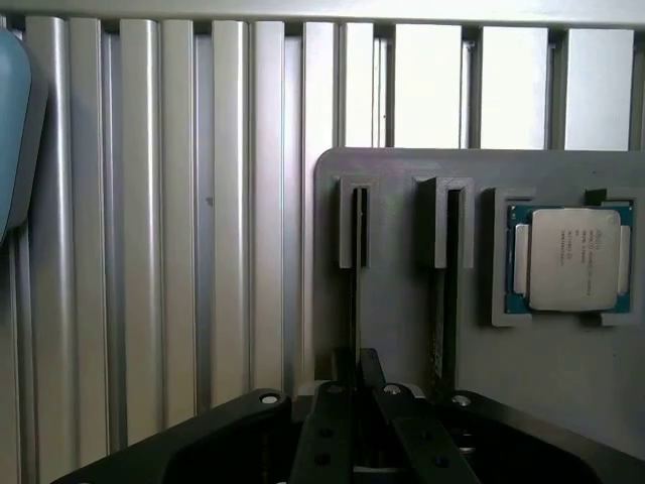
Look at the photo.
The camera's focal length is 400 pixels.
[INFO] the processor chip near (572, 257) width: 1.5in
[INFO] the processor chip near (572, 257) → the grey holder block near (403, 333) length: 3.0in
